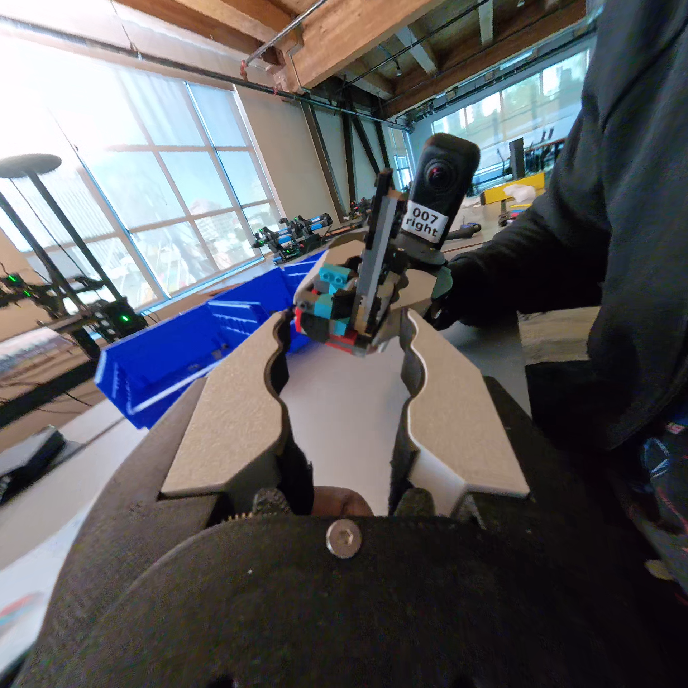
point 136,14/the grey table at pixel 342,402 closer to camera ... The grey table at pixel 342,402
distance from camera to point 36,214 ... 2.00 metres
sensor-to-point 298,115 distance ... 4.85 metres
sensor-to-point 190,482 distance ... 0.06 metres
